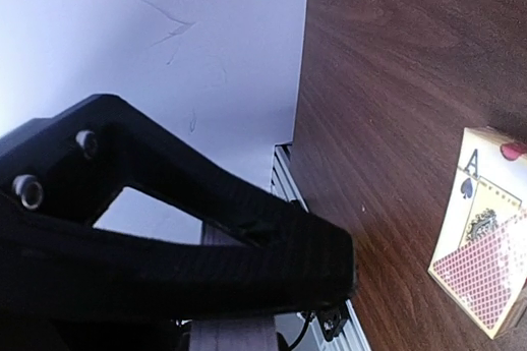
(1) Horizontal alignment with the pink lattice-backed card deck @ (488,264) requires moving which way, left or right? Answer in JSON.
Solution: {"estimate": "right"}
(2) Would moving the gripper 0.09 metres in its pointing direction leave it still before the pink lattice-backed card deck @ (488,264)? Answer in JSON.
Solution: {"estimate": false}
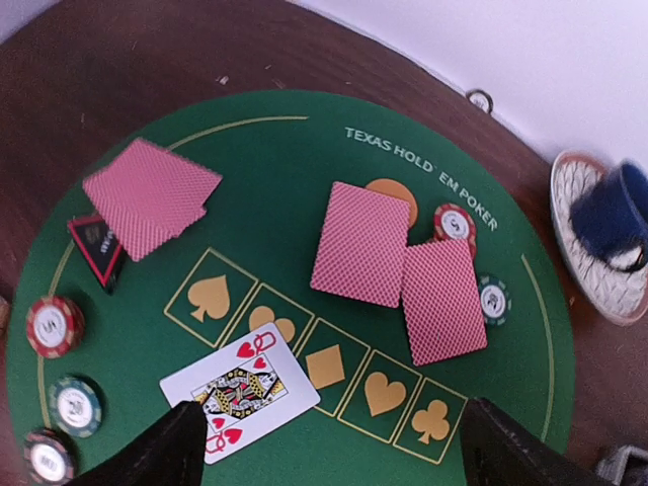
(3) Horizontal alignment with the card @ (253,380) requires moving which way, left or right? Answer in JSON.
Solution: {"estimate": "left"}
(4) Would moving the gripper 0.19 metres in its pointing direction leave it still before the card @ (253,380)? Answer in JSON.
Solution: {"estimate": false}
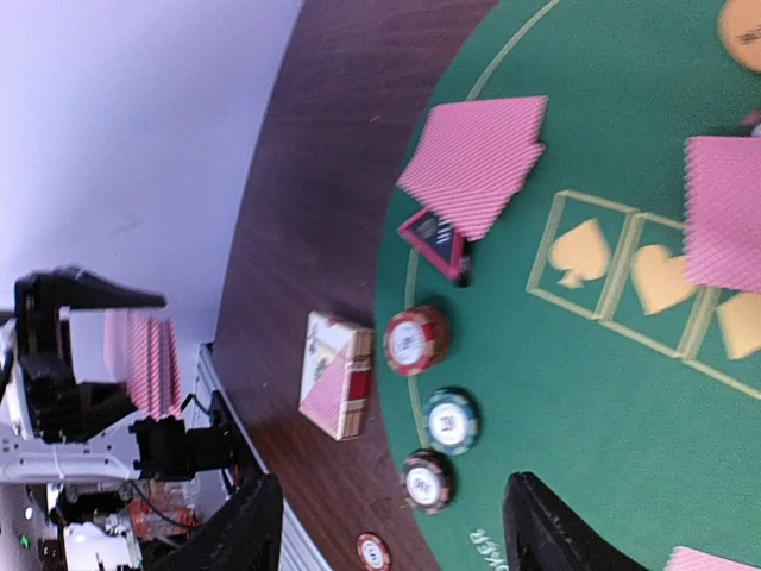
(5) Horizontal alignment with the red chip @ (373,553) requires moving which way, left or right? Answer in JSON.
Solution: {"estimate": "left"}
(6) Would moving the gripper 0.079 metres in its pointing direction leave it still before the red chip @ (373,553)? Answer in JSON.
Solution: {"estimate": true}
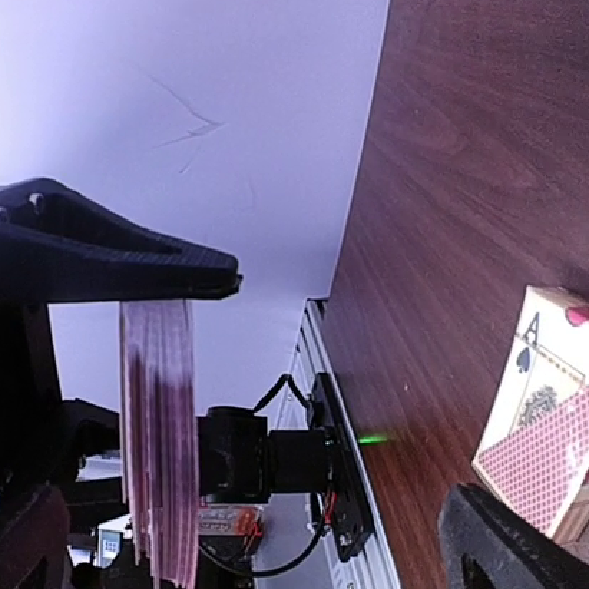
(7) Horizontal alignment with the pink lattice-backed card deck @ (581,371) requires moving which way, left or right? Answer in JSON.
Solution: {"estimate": "right"}
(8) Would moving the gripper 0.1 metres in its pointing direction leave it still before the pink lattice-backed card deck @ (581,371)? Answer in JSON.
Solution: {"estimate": false}
